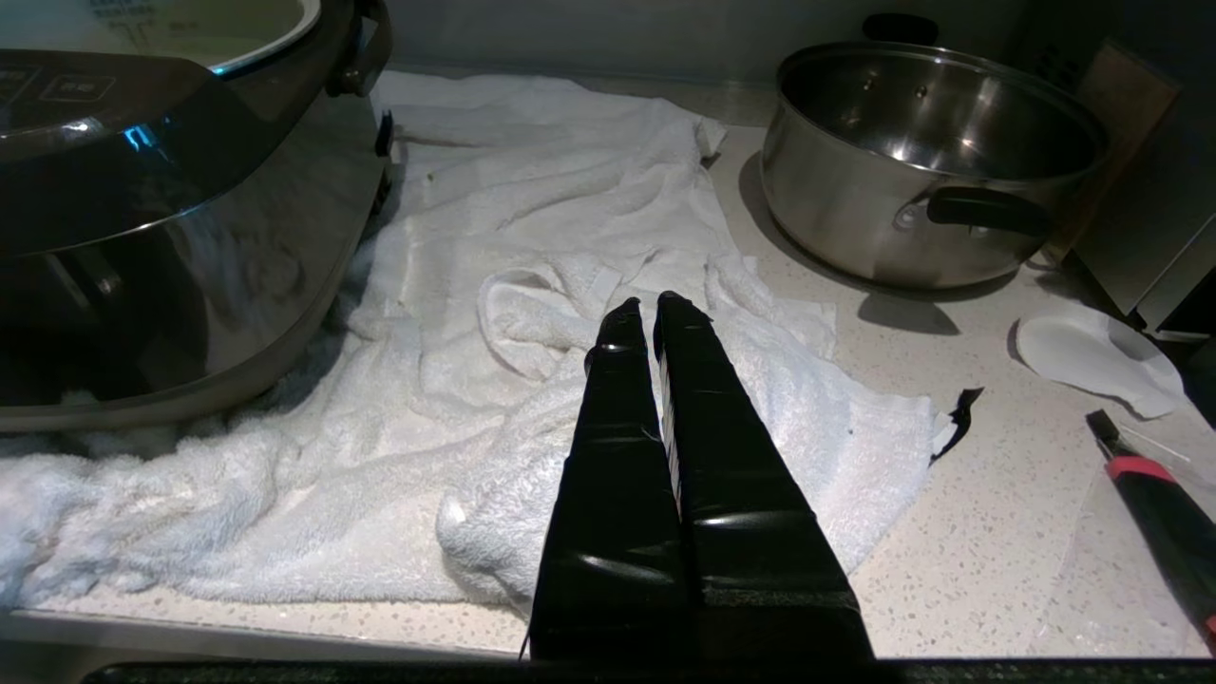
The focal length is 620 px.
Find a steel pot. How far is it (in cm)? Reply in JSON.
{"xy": [985, 136], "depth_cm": 56.2}
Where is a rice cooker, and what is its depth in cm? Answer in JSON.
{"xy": [196, 139], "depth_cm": 25.9}
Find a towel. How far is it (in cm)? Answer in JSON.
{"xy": [361, 490], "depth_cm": 32.6}
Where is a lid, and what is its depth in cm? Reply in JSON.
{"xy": [221, 34], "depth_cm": 47.8}
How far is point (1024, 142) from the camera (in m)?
0.53
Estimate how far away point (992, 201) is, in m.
0.37
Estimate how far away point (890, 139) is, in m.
0.59
